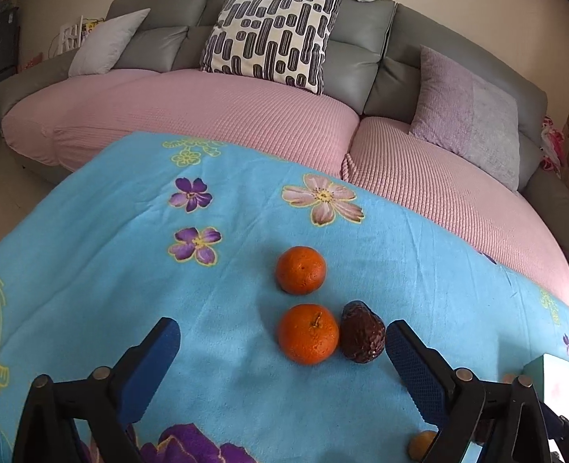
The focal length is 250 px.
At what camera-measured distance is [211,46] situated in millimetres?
579

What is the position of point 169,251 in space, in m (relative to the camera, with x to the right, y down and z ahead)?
(-0.087, 0.015, 0.176)

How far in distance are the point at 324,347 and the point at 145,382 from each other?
99 millimetres

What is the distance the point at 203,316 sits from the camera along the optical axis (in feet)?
0.489

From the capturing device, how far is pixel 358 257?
21.2cm

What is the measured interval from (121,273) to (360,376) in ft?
0.597

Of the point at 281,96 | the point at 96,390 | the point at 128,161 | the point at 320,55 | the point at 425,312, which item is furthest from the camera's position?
the point at 320,55

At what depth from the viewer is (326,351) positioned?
0.134m

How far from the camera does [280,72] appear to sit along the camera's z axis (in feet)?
1.948

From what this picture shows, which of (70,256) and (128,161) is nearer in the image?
(70,256)

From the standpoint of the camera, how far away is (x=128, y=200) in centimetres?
20.1

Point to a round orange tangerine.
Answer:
(308, 339)

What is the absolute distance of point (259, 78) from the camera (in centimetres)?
61.2

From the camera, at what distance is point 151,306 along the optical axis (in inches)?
5.64

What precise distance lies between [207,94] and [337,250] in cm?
45.2

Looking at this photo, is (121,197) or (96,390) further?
(121,197)

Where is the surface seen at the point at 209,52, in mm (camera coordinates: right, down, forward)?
(-218, -539, 587)

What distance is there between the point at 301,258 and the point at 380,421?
125 millimetres
